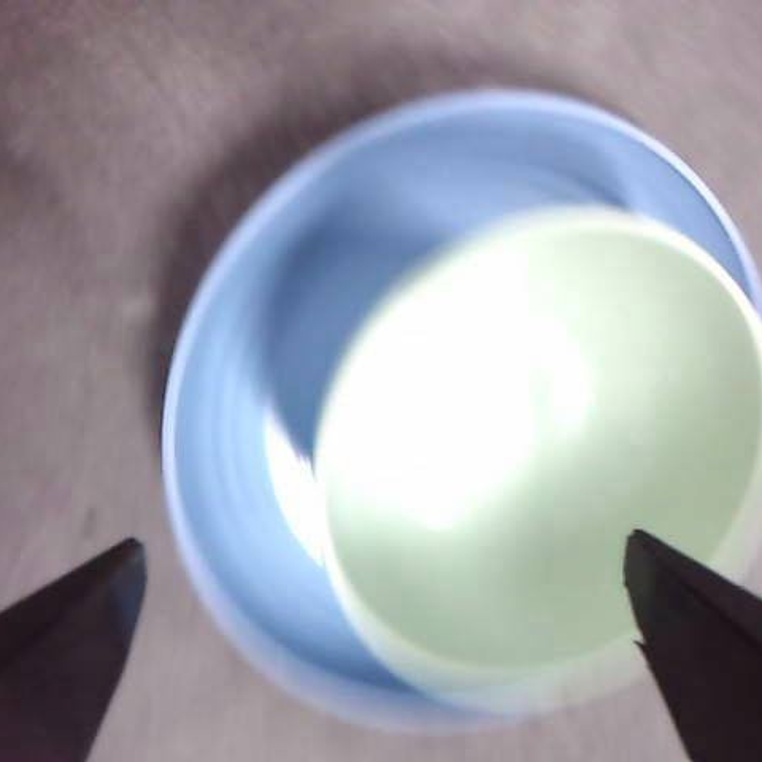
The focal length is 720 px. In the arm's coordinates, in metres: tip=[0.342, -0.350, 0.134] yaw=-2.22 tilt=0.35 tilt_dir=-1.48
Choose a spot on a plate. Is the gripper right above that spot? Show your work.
Plate: pixel (242, 461)
Where the gripper would land: (326, 468)
Error right in the image ≈ -0.019 m
Error up in the image ≈ -0.006 m
Image right, in the arm's axes = (cos(yaw), sin(yaw)) = (cos(-2.22), sin(-2.22)) = (-0.605, -0.797)
Image up, in the arm's axes = (-sin(yaw), cos(yaw)) = (0.797, -0.605)
Move = error right × image right + error up × image up = -0.019 × (-0.605, -0.797) + (-0.006) × (0.797, -0.605) = (0.007, 0.019) m
Goal = tip + move = (0.342, -0.350) + (0.007, 0.019) = (0.349, -0.331) m
Length of the move = √(0.007² + 0.019²) = 0.02025 m
Lined up (within 0.02 m)? 0.02025 ≥ 0.02, so no
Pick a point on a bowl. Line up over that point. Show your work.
Bowl: pixel (551, 461)
Where the gripper would land: (326, 468)
Error right in the image ≈ 0.087 m
Error up in the image ≈ -0.014 m
Image right, in the arm's axes = (cos(yaw), sin(yaw)) = (cos(-2.22), sin(-2.22)) = (-0.605, -0.797)
Image up, in the arm's axes = (-sin(yaw), cos(yaw)) = (0.797, -0.605)
Move = error right × image right + error up × image up = 0.087 × (-0.605, -0.797) + (-0.014) × (0.797, -0.605) = (-0.064, -0.061) m
Goal = tip + move = (0.342, -0.350) + (-0.064, -0.061) = (0.278, -0.411) m
Length of the move = √((-0.064)² + (-0.061)²) = 0.088 m
Lined up before moving (within 0.02 m)? 0.088 ≥ 0.02, so no
